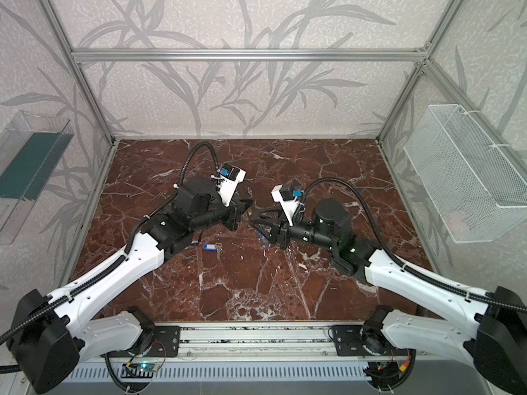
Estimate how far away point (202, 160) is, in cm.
116.4
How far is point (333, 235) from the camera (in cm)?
59.6
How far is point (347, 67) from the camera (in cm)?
104.1
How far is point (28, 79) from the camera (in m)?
0.799
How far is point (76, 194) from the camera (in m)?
1.033
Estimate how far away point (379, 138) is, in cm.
126.8
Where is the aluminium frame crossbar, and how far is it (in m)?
(404, 55), 0.973 m
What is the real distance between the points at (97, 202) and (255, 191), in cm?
58.3
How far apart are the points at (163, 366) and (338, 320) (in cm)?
47.7
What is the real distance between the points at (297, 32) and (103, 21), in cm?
62.4
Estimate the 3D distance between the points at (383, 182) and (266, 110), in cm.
54.2
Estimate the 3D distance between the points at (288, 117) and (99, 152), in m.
0.820
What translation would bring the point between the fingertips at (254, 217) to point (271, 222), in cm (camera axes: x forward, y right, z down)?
-6.6, 3.6, 0.0
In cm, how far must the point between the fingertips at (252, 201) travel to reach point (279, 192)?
11.8
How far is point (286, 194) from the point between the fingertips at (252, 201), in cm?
13.0
